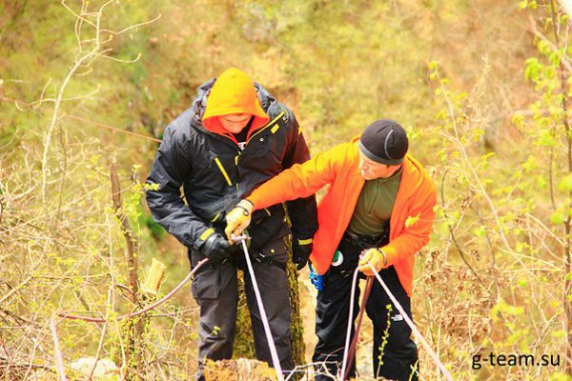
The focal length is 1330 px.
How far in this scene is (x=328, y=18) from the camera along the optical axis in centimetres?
2122

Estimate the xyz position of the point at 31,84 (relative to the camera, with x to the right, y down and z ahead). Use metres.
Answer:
(-3.50, -1.46, 18.31)

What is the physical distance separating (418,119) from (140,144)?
13.6 ft

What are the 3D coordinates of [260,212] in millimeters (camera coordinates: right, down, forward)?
(-143, 127, 7504)

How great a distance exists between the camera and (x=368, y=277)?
25.3 ft

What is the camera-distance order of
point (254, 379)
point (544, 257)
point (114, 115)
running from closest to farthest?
1. point (254, 379)
2. point (544, 257)
3. point (114, 115)

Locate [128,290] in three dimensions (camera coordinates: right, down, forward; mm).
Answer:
(-808, 515, 6805)

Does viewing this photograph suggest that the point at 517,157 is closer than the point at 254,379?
No

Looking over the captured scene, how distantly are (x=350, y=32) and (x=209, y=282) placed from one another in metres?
14.1

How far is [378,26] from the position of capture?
20.8 metres

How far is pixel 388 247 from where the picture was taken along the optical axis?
742 centimetres

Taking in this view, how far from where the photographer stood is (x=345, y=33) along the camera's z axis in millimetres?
21031

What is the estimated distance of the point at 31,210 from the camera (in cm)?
1090

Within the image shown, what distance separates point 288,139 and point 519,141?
38.3 feet

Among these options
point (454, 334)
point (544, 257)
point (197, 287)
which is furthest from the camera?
point (544, 257)

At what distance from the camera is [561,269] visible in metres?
7.16

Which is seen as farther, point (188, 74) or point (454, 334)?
point (188, 74)

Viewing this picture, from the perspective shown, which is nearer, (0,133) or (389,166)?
(389,166)

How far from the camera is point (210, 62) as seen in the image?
2055 cm

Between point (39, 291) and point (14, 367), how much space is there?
336 cm

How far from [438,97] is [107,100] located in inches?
190

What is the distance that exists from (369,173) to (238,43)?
13.9 m

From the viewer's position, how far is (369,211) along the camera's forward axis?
762 centimetres
